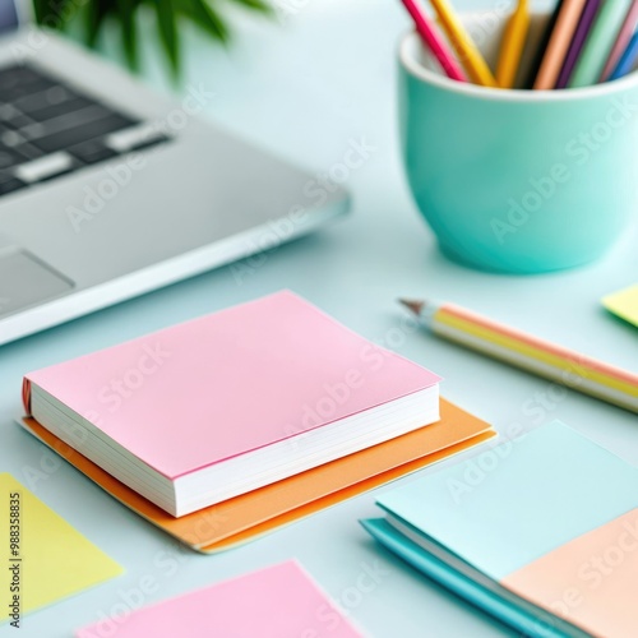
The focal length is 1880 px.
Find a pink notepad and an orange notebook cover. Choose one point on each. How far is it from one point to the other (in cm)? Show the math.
Pink notepad: pixel (231, 402), depth ≈ 49.5 cm
Orange notebook cover: pixel (297, 486), depth ≈ 48.2 cm
Offset across the image ≈ 2.8 cm
Depth offset = 49.5 - 48.2 = 1.3 cm
Distance = √(offset across the image² + depth offset²) = √(2.8² + 1.3²) = 3.1 cm
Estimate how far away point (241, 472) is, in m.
0.476
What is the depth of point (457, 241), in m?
0.580
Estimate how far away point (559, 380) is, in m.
0.524
